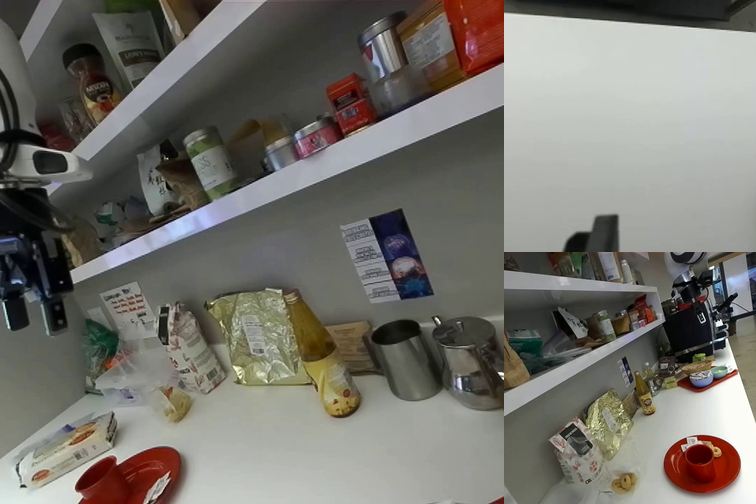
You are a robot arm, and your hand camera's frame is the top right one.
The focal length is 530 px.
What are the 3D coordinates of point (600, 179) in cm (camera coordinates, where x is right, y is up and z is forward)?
(-3.3, -6.0, 58.9)

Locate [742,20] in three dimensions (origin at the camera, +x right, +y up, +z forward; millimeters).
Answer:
(336, 313, 1611)

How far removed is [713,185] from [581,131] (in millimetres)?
162

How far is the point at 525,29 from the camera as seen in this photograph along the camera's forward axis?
0.58 metres

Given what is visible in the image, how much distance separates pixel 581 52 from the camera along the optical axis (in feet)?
1.93

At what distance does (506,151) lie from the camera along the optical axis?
57.7 centimetres

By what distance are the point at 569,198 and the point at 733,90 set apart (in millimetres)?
222

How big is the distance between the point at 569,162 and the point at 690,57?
0.18 metres

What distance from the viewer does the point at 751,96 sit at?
613 mm

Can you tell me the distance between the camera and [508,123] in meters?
0.58

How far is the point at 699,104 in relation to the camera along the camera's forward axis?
0.60 meters

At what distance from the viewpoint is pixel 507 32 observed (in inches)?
22.70

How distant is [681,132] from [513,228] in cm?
21.4

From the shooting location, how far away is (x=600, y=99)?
59.0cm

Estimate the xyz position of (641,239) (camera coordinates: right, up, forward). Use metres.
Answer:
(0.013, -0.129, 0.595)

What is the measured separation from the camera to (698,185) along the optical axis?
0.60 m
